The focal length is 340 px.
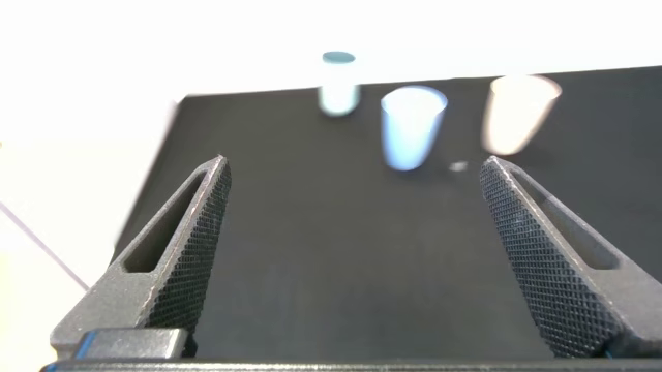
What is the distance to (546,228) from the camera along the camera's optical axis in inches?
3.45

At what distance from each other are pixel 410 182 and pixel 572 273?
428 millimetres

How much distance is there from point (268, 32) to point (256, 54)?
0.162 ft

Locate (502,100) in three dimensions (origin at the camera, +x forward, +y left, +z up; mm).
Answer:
(470, -251, 119)

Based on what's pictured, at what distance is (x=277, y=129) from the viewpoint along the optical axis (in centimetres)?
61.5

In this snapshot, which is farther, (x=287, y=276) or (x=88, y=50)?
(x=88, y=50)

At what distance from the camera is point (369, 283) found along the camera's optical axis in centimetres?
38.8

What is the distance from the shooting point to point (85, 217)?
1.466 feet

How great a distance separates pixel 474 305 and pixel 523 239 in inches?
12.03

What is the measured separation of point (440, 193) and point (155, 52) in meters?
0.578

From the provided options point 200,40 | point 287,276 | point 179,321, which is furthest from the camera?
point 200,40

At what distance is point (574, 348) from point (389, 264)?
1.096 ft

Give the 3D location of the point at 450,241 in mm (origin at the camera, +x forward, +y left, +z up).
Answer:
(422, -159, -72)

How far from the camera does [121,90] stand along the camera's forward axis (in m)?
0.540

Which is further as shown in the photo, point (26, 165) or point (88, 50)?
point (88, 50)

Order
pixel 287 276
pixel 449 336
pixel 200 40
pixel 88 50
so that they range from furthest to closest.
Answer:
pixel 200 40 → pixel 88 50 → pixel 287 276 → pixel 449 336

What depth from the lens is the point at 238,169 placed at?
21.38 inches

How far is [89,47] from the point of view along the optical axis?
493 millimetres

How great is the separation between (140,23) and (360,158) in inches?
18.51

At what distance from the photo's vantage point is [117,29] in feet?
1.795

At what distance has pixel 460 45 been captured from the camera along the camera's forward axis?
69.1 centimetres

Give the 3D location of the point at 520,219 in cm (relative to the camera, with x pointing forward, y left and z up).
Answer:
(9.9, -5.9, -1.0)
